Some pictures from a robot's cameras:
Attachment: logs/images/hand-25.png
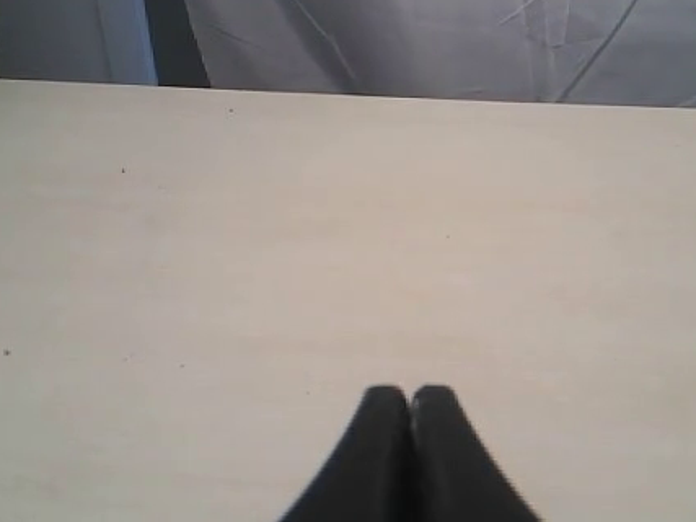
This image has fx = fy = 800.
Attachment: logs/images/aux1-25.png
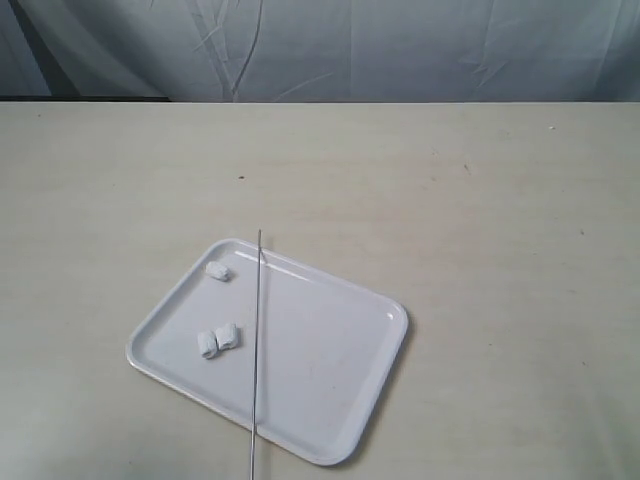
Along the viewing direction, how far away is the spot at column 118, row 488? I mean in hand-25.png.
33.3 cm
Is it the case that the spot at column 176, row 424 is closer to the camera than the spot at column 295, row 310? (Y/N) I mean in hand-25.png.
Y
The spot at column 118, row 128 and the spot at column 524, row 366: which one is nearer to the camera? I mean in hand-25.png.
the spot at column 524, row 366
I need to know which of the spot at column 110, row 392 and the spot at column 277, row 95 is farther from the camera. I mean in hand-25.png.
the spot at column 277, row 95
